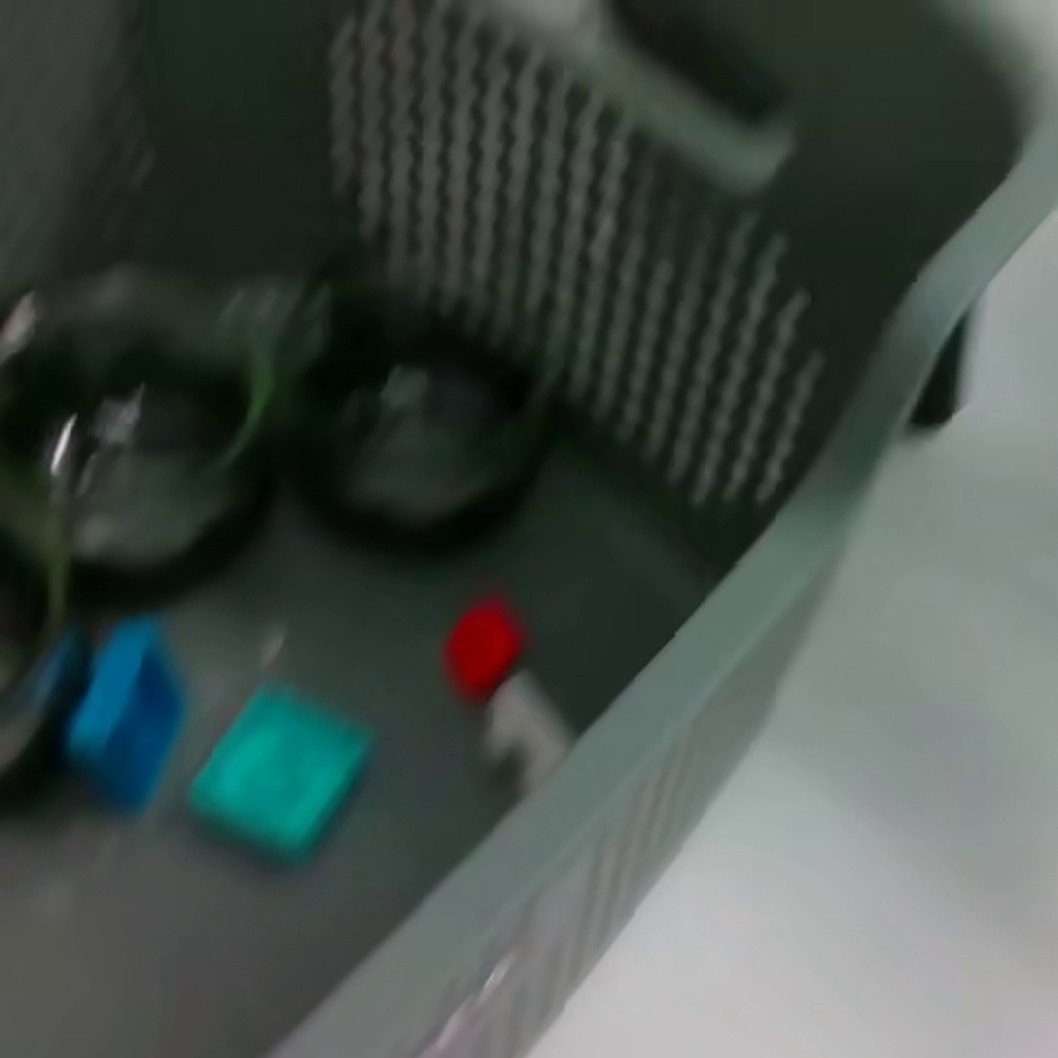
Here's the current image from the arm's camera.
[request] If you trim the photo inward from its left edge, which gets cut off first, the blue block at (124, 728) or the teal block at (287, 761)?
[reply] the blue block
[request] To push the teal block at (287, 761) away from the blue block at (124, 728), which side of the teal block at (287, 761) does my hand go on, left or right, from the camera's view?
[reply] left
